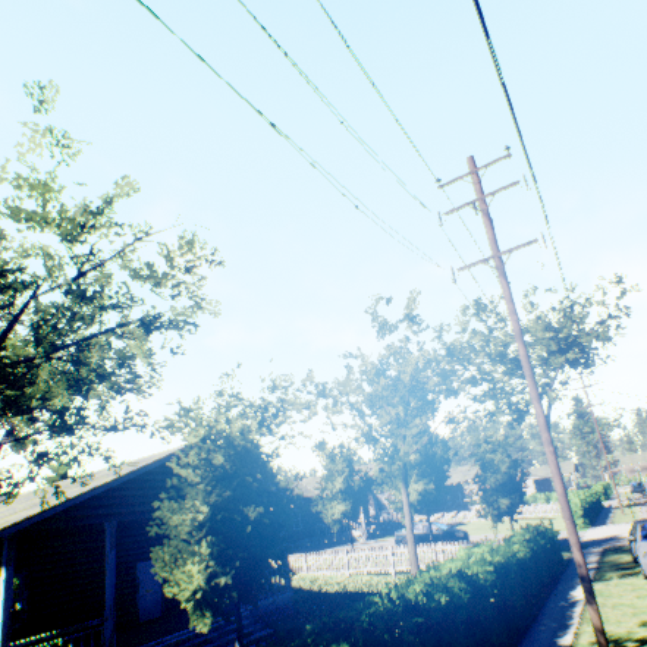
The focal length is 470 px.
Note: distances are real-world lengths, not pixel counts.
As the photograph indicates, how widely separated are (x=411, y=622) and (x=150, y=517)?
10.5 metres

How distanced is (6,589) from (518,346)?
42.6ft

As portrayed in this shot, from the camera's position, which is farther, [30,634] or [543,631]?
[30,634]

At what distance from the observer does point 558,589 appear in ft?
46.1

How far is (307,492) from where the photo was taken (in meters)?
40.8

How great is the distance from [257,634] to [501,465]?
43.9ft

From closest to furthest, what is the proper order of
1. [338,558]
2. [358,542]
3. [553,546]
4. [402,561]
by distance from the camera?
1. [553,546]
2. [402,561]
3. [338,558]
4. [358,542]

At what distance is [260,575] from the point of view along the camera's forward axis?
1091cm

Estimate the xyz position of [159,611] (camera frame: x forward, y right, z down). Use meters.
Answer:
(19.05, -6.55, 11.75)

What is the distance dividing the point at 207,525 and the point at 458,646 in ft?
18.7

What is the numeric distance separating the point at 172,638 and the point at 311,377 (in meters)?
10.8

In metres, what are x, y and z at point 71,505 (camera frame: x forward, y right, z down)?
(12.48, -6.31, 4.71)

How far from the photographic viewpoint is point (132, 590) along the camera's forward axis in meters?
18.5

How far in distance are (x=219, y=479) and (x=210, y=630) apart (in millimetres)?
7492

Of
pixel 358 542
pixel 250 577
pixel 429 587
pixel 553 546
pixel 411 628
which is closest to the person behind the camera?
pixel 411 628

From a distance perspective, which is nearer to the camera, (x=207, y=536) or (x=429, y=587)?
(x=429, y=587)

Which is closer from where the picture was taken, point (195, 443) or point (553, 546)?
point (195, 443)

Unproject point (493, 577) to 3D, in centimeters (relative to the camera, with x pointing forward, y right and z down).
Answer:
(981, 388, 580)

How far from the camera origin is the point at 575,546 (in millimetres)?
8668

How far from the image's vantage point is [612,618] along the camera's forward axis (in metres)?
10.1

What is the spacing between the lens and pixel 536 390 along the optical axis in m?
9.98

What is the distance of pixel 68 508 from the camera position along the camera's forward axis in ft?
42.3

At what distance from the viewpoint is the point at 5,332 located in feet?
22.7
